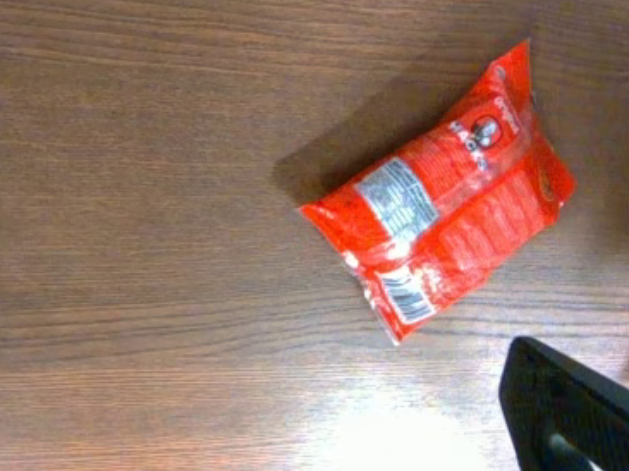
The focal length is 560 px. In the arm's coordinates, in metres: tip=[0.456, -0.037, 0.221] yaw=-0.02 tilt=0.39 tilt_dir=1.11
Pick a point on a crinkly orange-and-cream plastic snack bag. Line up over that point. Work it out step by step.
Crinkly orange-and-cream plastic snack bag: at (442, 208)
Spot straight below the gripper: (160, 193)
Error right in the image ~ 0.154 m
Error up in the image ~ -0.007 m
Image right, in the arm's axes = (cos(yaw), sin(yaw)) = (cos(-0.02), sin(-0.02)) = (1.000, -0.020)
Image up, in the arm's axes = (-sin(yaw), cos(yaw)) = (0.020, 1.000)
Move = error right * image right + error up * image up = 0.154 * (1.000, -0.020) + (-0.007) * (0.020, 1.000) = (0.154, -0.010) m
Target = tip + move = (0.456, -0.037) + (0.154, -0.010) = (0.610, -0.047) m
Length of the move = sqrt(0.154**2 + (-0.010)**2) = 0.154 m
Already lined up (within 0.02 m)? 0.154 >= 0.02, so no
